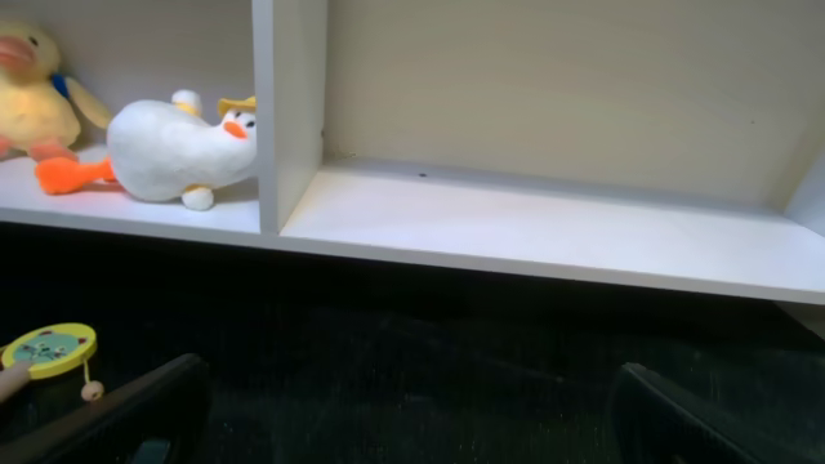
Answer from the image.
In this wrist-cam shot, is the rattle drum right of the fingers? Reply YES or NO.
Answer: NO
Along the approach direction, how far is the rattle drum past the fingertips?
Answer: 0.133 m
